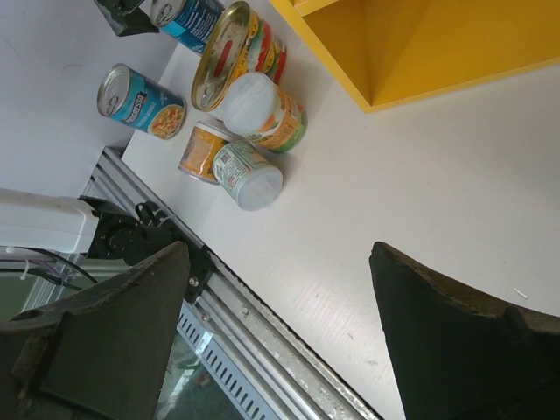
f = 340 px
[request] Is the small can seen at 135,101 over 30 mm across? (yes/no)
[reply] Yes.
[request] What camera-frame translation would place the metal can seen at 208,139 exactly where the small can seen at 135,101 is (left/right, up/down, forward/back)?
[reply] Left 123 mm, up 70 mm and forward 53 mm.
